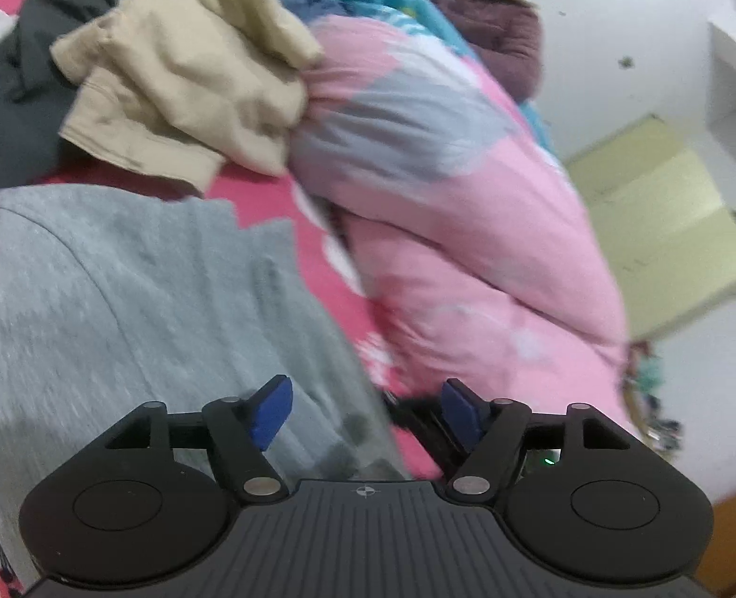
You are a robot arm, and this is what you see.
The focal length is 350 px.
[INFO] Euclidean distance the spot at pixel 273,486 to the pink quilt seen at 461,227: 337 millimetres
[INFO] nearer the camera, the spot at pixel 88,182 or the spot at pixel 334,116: the spot at pixel 88,182
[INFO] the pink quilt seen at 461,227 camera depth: 357 millimetres
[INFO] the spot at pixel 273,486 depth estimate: 62 millimetres
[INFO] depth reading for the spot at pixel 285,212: 376 millimetres
